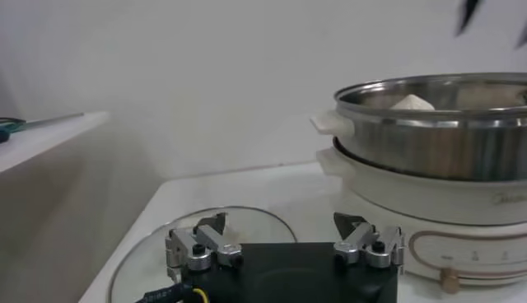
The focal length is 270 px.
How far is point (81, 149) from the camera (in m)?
0.697
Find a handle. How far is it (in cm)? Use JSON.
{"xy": [333, 124], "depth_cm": 35.2}
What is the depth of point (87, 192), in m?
0.738
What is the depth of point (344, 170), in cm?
36.7
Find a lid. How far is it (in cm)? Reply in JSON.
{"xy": [253, 226], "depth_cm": 49.1}
